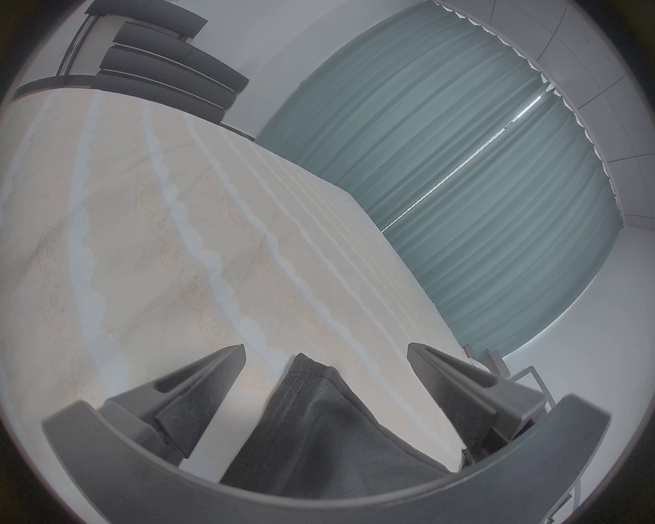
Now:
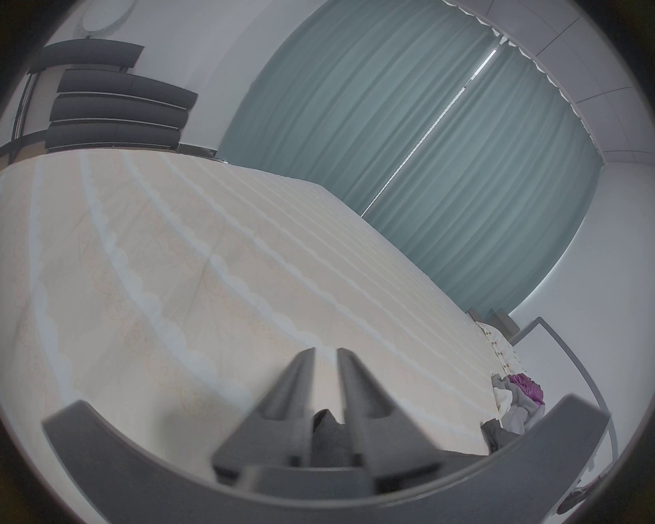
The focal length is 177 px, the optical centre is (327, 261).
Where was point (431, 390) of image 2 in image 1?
[428, 405]
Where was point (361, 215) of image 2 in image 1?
[382, 232]
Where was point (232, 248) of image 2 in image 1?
[282, 232]
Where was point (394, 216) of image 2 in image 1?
[412, 240]
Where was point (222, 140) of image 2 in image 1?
[262, 130]
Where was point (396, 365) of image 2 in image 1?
[404, 373]
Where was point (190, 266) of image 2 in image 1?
[247, 237]
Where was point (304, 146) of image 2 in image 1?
[340, 154]
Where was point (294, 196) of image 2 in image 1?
[328, 199]
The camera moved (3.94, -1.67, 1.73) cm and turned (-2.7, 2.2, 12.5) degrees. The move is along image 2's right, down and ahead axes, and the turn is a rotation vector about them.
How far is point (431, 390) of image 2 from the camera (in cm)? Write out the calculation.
Match in image 1: (428, 405)
Lens distortion: too large to triangulate
Depth by eye ≈ 20.3 cm
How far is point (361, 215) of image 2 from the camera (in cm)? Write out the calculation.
Match in image 1: (382, 232)
Lens distortion: small
With the camera's turn undone = (382, 232) rotated by (2.7, -2.2, -12.5) degrees = (367, 213)
Shift in x = 367 − 361 = 6 px, too small to triangulate
Depth by eye ≈ 138.2 cm
